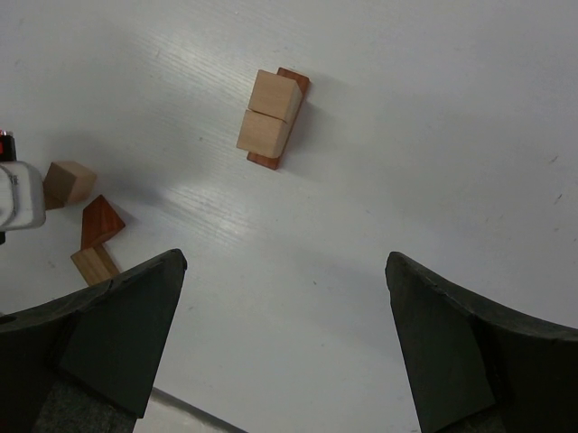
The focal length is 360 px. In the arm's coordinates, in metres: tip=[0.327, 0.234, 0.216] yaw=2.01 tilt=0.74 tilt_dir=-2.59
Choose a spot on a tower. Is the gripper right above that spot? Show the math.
Tower: pixel (271, 122)
Going straight down, the gripper lands at: (315, 205)
Offset right in the picture: about -0.028 m
Offset up in the picture: about 0.070 m
Picture right, in the arm's axes = (cos(yaw), sin(yaw)) = (cos(2.01), sin(2.01)) = (-0.425, 0.905)
Picture up, in the arm's axes = (-sin(yaw), cos(yaw)) = (-0.905, -0.425)
Move = offset right * picture right + offset up * picture up = -0.028 * (-0.425, 0.905) + 0.070 * (-0.905, -0.425) = (-0.051, -0.055) m
Goal = tip + move = (0.327, 0.234) + (-0.051, -0.055) = (0.276, 0.179) m
Distance to move = sqrt((-0.051)^2 + (-0.055)^2) = 0.075 m
Lined up (within 0.02 m)? 0.075 >= 0.02, so no
